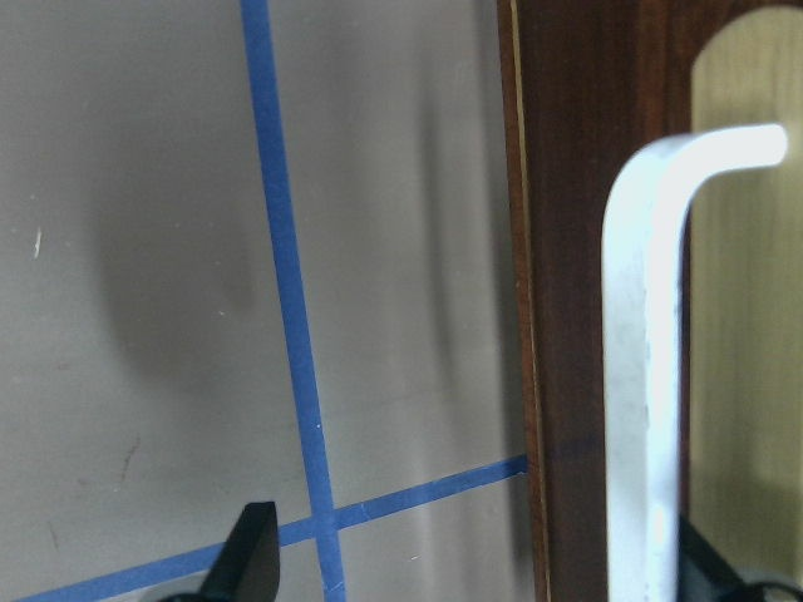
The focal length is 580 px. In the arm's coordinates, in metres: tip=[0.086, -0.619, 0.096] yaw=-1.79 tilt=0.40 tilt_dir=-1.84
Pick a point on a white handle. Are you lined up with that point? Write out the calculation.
White handle: at (659, 181)
Going straight down, the gripper lands at: (346, 409)
Error right in the image ≈ 0.035 m
Error up in the image ≈ 0.088 m
Image right, in the arm's axes = (cos(yaw), sin(yaw)) = (cos(-1.79), sin(-1.79)) = (-0.217, -0.976)
Image up, in the arm's axes = (-sin(yaw), cos(yaw)) = (0.976, -0.217)
Move = error right · image right + error up · image up = 0.035 · (-0.217, -0.976) + 0.088 · (0.976, -0.217) = (0.078, -0.053) m
New position = tip + move = (0.086, -0.619) + (0.078, -0.053) = (0.164, -0.672) m
Length of the move = √(0.078² + (-0.053)²) = 0.094 m
Lined up (within 0.02 m)? 0.094 ≥ 0.02, so no
